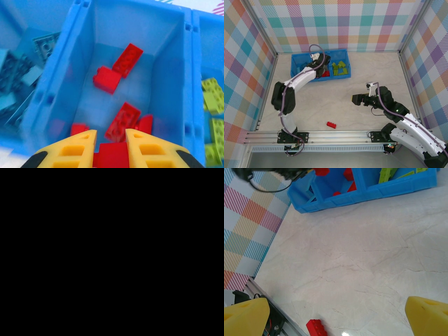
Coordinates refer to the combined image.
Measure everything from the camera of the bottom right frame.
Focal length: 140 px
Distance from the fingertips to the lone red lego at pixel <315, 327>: 0.266 meters.
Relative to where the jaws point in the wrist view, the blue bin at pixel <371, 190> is 0.061 meters up.
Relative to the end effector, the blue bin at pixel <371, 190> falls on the right.
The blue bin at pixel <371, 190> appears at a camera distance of 0.335 meters.
